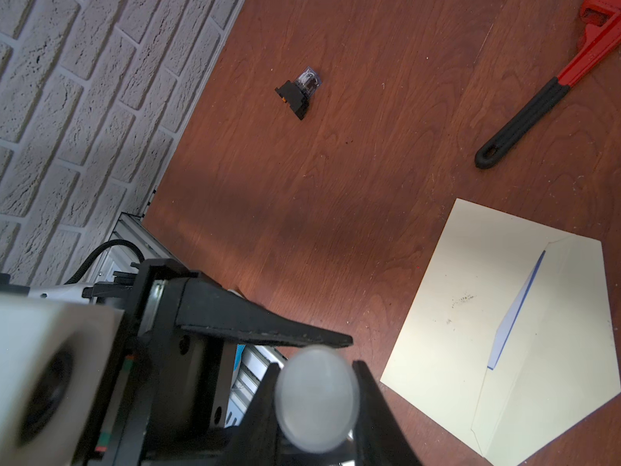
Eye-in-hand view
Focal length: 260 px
Prompt: Someone directly in front of the camera, looking back at it, wants to face the flat envelope. Should they turn right or left?
Response: left

Prompt: Counting everything to the gripper's left as seen by the camera, is the letter one of the things counted?
Response: no

Prompt: If the gripper sweeps from the far left of the camera view to the far right, does it pass the flat envelope before or after passing its current position?
Response: after

